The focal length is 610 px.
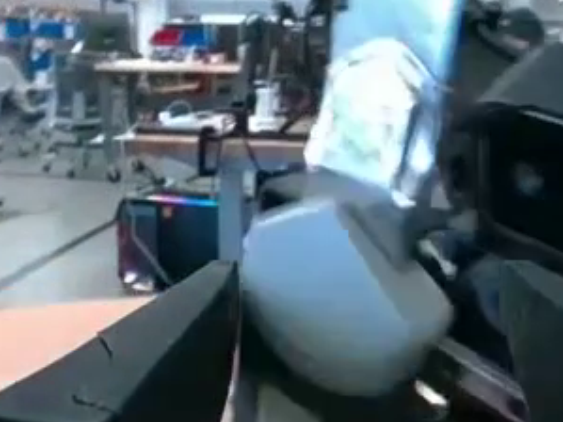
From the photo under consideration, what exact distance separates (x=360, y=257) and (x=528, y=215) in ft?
0.279

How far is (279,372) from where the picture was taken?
0.101m

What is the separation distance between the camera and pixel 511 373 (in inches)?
6.35

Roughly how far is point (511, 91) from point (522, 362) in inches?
3.18

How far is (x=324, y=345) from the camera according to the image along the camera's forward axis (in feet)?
0.315

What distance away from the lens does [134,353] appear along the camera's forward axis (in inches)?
2.83

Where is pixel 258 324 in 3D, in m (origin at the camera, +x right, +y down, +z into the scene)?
(-0.003, 0.018, 0.101)

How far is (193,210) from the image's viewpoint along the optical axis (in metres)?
2.611

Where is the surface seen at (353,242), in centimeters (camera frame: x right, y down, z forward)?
(1.1, 0.5, 9.7)

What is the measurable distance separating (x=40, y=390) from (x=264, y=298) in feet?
0.139

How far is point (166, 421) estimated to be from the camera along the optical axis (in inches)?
2.65

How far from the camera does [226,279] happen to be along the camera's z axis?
0.316ft

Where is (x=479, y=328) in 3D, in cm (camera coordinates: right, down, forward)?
(5.5, 3.3, 16.8)

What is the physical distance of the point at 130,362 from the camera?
0.229 ft

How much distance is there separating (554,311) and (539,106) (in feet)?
0.249

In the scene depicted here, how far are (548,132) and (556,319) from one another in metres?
0.074

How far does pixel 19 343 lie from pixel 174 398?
28.1cm

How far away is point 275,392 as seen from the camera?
10.3cm
